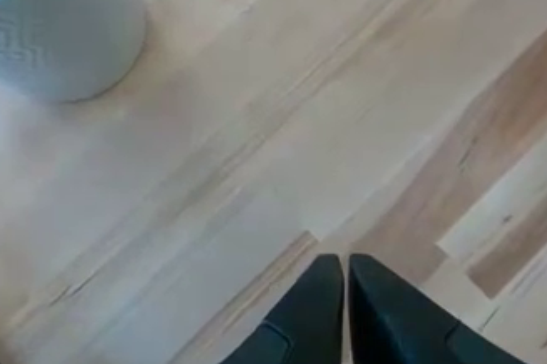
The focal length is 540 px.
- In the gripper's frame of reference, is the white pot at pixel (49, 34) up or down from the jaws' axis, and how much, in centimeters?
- Move 3.9 cm up.
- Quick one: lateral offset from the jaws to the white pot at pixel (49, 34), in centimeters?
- 11.4 cm left, roughly.
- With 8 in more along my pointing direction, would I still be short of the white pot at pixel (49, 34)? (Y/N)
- N.
